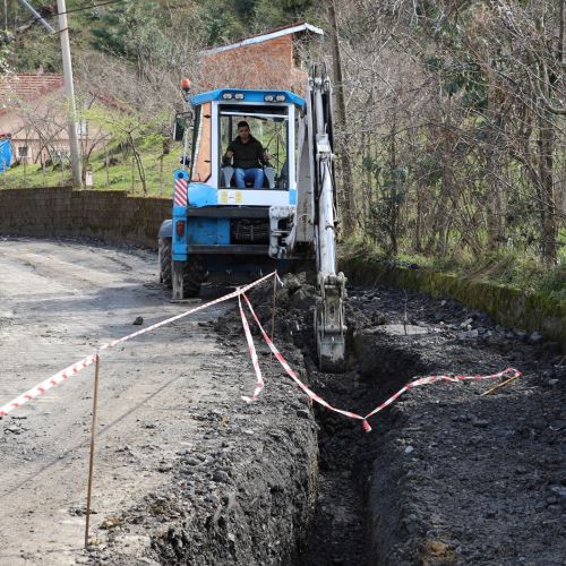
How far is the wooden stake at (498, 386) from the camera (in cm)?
928.1
